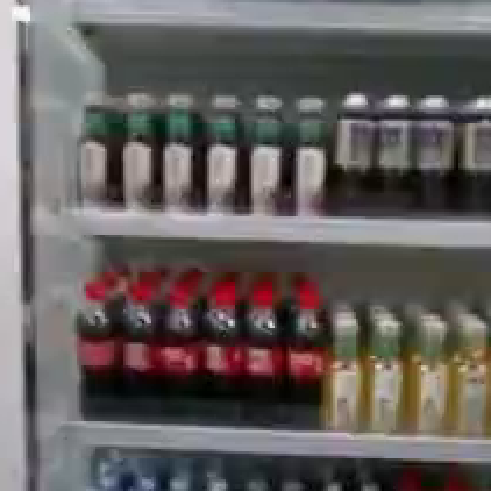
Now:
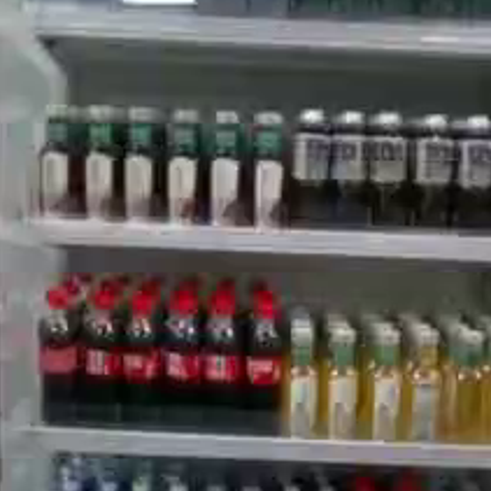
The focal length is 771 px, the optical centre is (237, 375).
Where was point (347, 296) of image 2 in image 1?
[393, 287]
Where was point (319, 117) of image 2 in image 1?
[364, 102]
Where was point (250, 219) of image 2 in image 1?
[291, 209]
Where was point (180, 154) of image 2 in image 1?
[219, 143]
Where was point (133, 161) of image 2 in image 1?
[172, 151]
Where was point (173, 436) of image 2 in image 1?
[213, 431]
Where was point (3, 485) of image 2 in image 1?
[41, 480]
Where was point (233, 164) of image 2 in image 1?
[275, 151]
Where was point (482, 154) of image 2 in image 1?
out of view
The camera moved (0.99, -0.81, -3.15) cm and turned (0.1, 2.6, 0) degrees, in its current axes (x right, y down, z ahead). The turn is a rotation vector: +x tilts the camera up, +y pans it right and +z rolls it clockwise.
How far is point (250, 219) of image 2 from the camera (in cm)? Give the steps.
Same point in image 1: (291, 209)
Lens distortion: small
Without the rotation = (291, 209) rotated by (-0.1, -2.6, 0) degrees = (256, 211)
Shift in y = 211 − 219 = -8 px, too small to triangulate
Depth by eye ≈ 134.0 cm
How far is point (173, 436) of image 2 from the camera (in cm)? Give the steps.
Same point in image 1: (213, 431)
Lens distortion: small
Without the rotation = (213, 431) rotated by (-0.1, -2.6, 0) degrees = (178, 432)
Shift in x = 178 − 173 = 5 px, too small to triangulate
Depth by eye ≈ 131.1 cm
